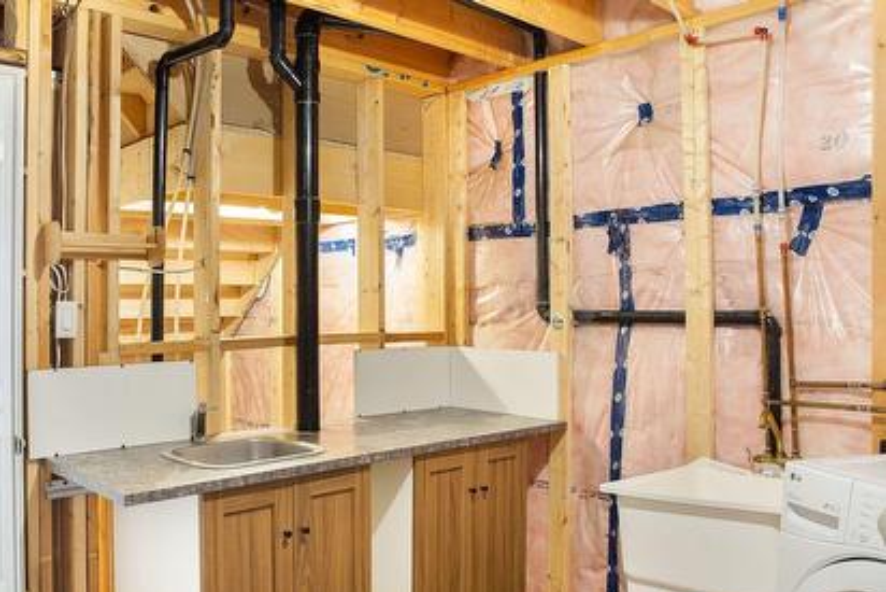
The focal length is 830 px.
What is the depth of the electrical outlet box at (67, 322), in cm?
251.6
